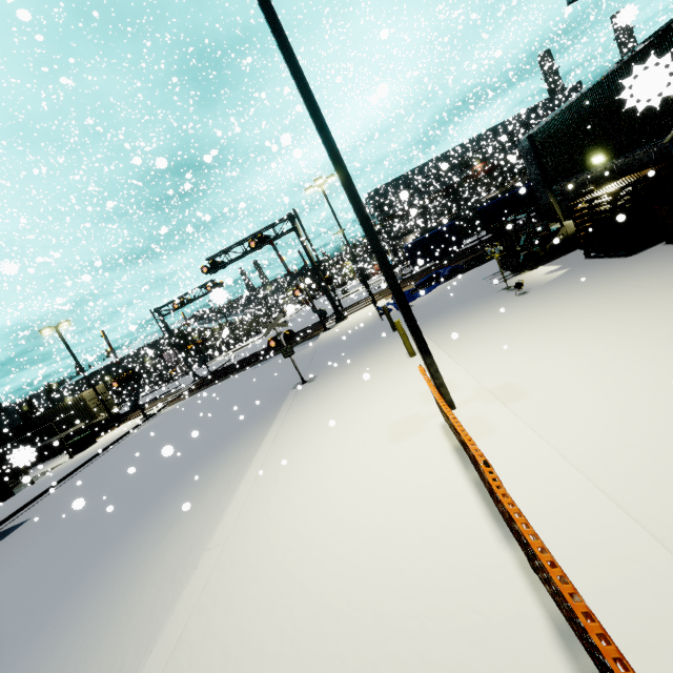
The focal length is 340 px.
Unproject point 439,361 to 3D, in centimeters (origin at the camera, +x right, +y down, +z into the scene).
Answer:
(261, 63, 858)

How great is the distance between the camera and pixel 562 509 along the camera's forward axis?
331 cm

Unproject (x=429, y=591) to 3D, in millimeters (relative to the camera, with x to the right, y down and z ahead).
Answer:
(872, 2389, 3152)

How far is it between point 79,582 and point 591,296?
13.4 metres

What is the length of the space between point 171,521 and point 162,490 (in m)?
2.62

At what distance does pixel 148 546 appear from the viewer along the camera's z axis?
717cm

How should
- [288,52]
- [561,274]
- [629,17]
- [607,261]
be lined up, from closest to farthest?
[629,17], [288,52], [607,261], [561,274]

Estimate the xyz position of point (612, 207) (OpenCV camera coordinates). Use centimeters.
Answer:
(782, -365, 953)

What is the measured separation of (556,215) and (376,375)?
10.1m

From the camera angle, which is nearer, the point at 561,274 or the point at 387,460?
the point at 387,460

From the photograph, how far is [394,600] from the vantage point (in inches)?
127

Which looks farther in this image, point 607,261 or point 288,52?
point 607,261

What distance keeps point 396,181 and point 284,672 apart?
6882cm

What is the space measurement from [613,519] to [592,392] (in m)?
2.48

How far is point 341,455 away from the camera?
6.34 meters

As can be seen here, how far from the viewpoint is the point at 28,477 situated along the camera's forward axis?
25.0ft

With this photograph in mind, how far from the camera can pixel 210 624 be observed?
402 cm

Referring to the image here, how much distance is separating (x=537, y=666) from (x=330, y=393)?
8106 millimetres

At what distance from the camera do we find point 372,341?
14.3 m

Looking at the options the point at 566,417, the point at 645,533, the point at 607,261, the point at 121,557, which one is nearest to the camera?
the point at 645,533

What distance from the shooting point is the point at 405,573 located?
344 centimetres

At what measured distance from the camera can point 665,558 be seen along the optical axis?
100 inches

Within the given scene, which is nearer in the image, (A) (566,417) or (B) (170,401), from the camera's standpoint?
(A) (566,417)
